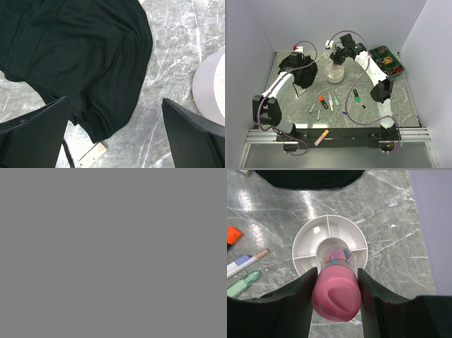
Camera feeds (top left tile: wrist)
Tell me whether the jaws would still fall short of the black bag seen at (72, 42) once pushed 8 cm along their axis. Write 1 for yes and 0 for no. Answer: 1
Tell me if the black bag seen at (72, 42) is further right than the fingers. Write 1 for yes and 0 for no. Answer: 0
